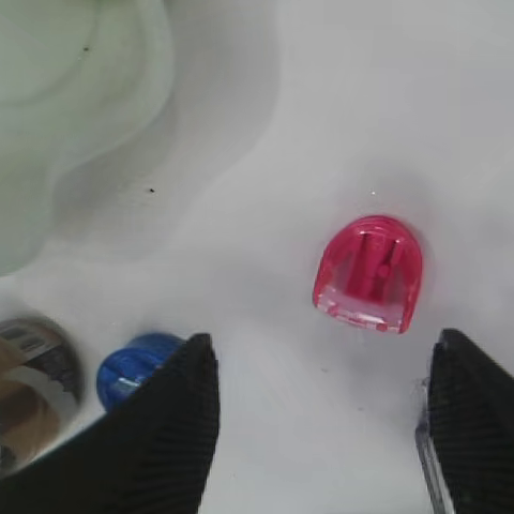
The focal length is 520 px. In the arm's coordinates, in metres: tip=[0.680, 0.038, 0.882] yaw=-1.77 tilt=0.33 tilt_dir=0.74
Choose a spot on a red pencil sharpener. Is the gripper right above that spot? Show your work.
Red pencil sharpener: pixel (368, 272)
Where the gripper would land: (367, 265)
Error right in the picture ~ 0.001 m
Error up in the picture ~ -0.003 m
Picture right, in the arm's axes = (cos(yaw), sin(yaw)) = (cos(-1.77), sin(-1.77)) = (-0.198, -0.980)
Picture up, in the arm's axes = (-sin(yaw), cos(yaw)) = (0.980, -0.198)
Move = error right * picture right + error up * picture up = 0.001 * (-0.198, -0.980) + (-0.003) * (0.980, -0.198) = (-0.003, 0.000) m
Goal = tip + move = (0.680, 0.038) + (-0.003, 0.000) = (0.677, 0.038) m
Length of the move = sqrt((-0.003)**2 + 0.000**2) = 0.003 m
Lined up (within 0.02 m)? 0.003 < 0.02, so yes
